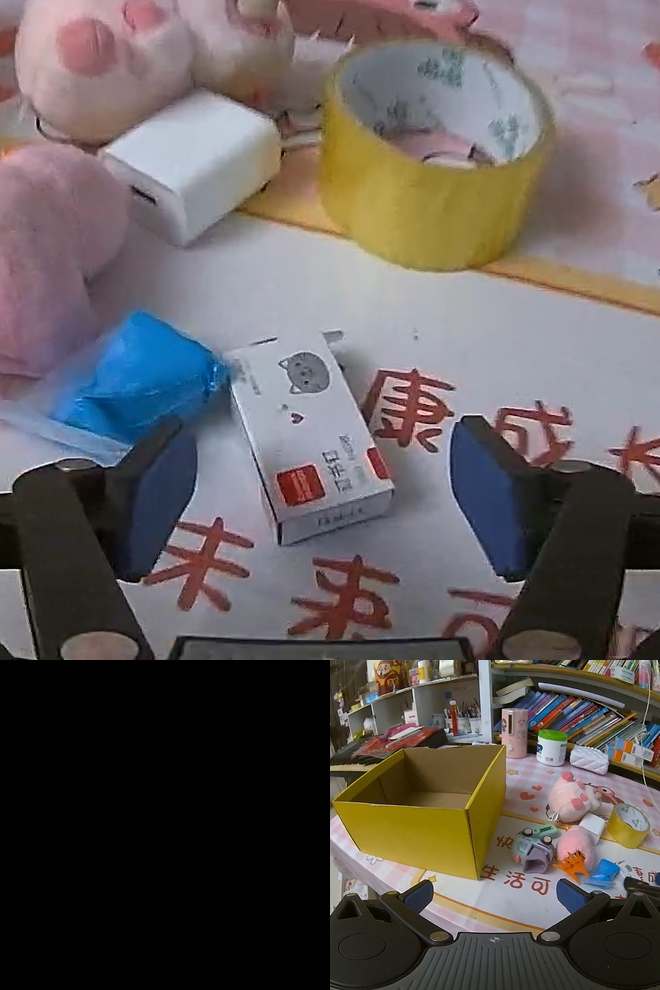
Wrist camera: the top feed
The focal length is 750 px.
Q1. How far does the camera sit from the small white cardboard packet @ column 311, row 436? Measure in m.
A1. Around 0.189 m.

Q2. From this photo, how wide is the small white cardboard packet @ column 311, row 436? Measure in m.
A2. Something like 0.030 m.

